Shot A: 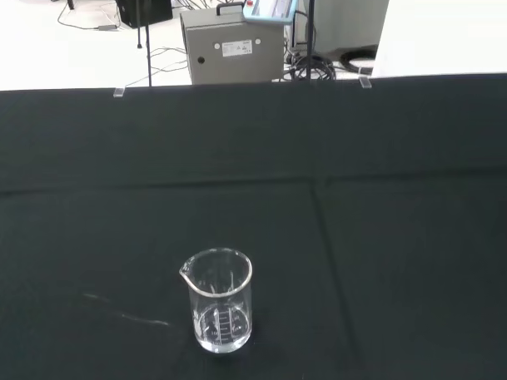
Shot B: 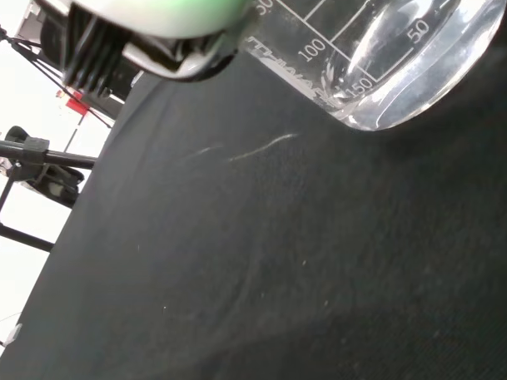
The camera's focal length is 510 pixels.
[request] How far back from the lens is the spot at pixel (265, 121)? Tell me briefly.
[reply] Looks like 0.251 m.
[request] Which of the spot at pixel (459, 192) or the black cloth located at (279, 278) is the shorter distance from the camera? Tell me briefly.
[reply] Closer: the spot at pixel (459, 192)
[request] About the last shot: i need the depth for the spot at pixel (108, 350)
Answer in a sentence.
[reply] The depth is 0.270 m.
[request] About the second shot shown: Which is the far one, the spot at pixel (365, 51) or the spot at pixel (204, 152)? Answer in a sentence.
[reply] The spot at pixel (204, 152) is more distant.
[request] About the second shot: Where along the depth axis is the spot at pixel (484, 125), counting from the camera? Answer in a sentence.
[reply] It's about 0.125 m away.
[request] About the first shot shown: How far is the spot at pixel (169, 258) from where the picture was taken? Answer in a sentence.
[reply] I'd say 0.659 m.
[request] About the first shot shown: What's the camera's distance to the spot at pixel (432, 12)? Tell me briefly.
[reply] Around 1.511 m.
